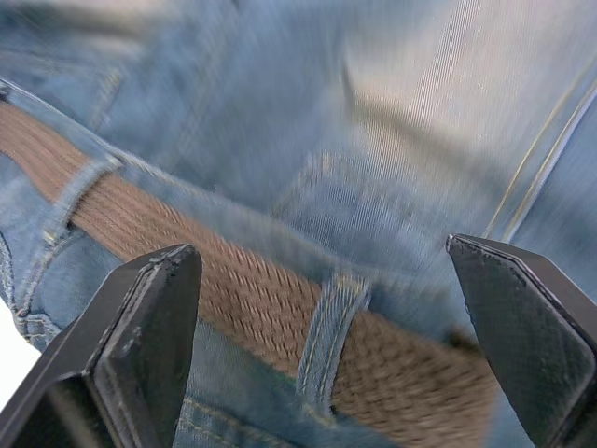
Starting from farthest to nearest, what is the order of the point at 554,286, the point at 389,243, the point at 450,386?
the point at 389,243
the point at 450,386
the point at 554,286

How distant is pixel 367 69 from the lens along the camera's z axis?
174mm

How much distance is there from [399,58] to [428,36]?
17mm

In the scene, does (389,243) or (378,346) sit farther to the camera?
(389,243)

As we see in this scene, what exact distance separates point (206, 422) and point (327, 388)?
43mm

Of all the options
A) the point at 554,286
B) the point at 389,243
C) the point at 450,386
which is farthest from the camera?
the point at 389,243

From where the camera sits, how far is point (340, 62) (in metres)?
0.178

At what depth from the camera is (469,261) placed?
0.093 metres

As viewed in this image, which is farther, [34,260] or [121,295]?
[34,260]

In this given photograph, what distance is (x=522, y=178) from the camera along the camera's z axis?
0.143 metres

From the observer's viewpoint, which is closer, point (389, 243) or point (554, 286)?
point (554, 286)

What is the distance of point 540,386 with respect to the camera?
0.221 ft

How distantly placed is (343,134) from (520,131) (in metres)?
0.073

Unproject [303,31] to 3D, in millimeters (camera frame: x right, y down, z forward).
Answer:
(3, -94, 185)

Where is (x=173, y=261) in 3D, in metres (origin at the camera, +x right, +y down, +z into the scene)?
(-0.027, 0.010, 0.082)

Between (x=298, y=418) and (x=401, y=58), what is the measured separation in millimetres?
156

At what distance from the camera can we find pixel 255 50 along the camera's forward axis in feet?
0.606

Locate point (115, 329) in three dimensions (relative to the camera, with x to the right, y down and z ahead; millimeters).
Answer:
(-31, 19, 62)

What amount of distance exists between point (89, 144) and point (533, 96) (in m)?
0.200

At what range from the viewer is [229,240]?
13.2 cm

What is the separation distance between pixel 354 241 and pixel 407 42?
0.103 m

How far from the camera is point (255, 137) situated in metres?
0.171

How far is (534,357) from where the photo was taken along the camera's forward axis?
69 mm
